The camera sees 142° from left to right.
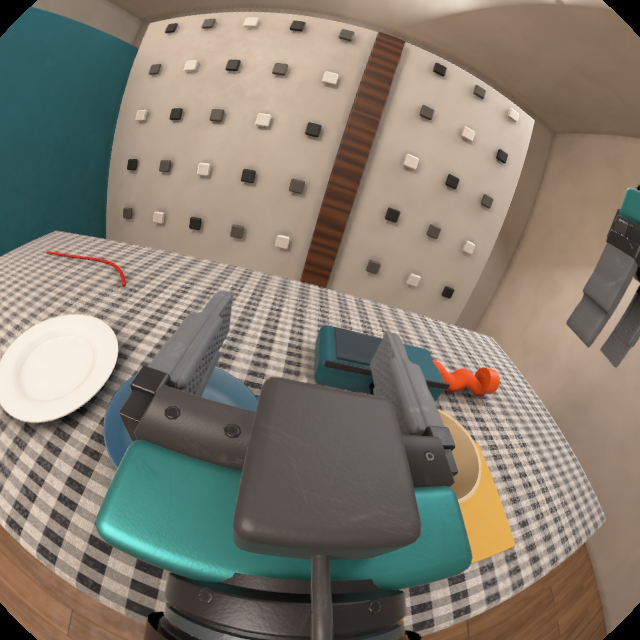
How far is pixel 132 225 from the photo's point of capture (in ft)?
3.23

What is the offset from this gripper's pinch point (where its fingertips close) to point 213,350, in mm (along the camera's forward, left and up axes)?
(-34, 46, -9)

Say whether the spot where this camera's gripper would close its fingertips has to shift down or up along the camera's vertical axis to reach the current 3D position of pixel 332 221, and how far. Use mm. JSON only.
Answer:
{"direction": "up", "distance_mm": 399}

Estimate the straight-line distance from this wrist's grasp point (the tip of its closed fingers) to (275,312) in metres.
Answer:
0.37

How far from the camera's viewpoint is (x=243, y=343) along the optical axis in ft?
1.34

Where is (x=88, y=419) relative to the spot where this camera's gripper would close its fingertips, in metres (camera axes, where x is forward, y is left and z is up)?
(0.040, 0.262, -0.109)

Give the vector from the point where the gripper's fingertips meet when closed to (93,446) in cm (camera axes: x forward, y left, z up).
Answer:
(1.9, 23.6, -13.0)

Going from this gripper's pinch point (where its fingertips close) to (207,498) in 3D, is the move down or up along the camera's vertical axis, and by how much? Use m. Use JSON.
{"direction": "down", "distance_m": 0.032}

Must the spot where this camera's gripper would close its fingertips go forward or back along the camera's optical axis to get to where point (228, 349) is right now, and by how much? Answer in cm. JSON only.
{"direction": "forward", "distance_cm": 22.7}

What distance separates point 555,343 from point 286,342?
2.22 m

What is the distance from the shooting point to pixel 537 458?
32.1 cm

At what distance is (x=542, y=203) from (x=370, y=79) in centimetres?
227.6

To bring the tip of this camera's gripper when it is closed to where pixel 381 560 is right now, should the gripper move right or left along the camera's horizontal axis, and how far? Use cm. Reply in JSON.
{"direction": "right", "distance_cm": 2.2}

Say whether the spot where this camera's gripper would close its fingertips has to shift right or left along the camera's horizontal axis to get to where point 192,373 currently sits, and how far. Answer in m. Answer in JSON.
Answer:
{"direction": "left", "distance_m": 0.041}

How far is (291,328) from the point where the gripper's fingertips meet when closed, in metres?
0.33

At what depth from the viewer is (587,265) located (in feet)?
3.92

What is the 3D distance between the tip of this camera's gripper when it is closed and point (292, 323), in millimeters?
347

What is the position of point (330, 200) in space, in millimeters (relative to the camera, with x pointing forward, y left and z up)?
(930, -41, 466)

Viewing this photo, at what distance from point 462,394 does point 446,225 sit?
0.84 metres

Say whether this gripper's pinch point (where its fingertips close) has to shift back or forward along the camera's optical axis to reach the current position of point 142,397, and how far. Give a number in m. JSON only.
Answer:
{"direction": "back", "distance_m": 0.089}
